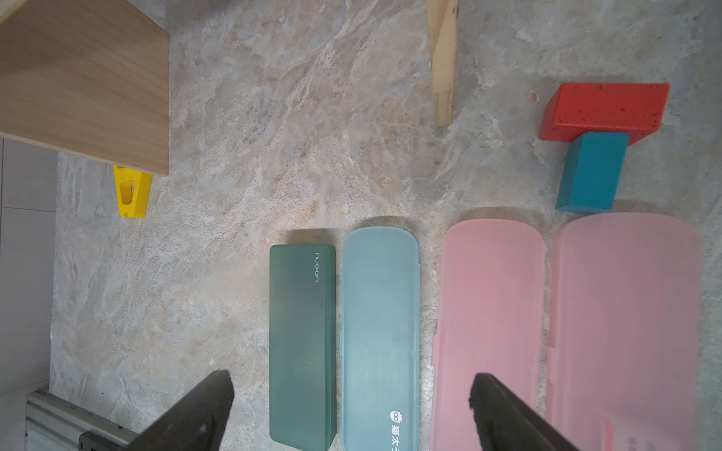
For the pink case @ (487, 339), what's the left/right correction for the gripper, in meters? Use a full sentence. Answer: Seen from the wrist camera, the pink case @ (487, 339) is offset from the fingertips by 0.118 m to the right.
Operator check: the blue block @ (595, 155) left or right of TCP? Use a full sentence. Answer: To grasp the blue block @ (595, 155), the jaws have to slide right.
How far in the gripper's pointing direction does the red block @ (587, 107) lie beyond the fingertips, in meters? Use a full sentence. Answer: The axial distance from the jaws to the red block @ (587, 107) is 0.135 m.
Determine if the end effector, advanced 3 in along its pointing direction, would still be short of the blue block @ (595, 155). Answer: yes
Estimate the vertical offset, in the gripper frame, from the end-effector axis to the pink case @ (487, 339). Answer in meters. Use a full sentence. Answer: The gripper's vertical error to the pink case @ (487, 339), expressed in its own frame, is 0.086 m down.
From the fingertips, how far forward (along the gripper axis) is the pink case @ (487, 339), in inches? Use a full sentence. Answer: Along the gripper's pointing direction, the pink case @ (487, 339) lies ahead of the fingertips by 3.9 in.
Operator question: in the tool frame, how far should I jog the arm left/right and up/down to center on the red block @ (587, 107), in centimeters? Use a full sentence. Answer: To line the gripper up with the red block @ (587, 107) in its own frame, it should move 16.4 cm to the right and 8.4 cm up.
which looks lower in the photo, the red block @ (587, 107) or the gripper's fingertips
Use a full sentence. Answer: The gripper's fingertips are lower in the photo.
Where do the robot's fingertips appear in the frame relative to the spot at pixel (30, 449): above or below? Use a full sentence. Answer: In the frame, the robot's fingertips are above the spot at pixel (30, 449).
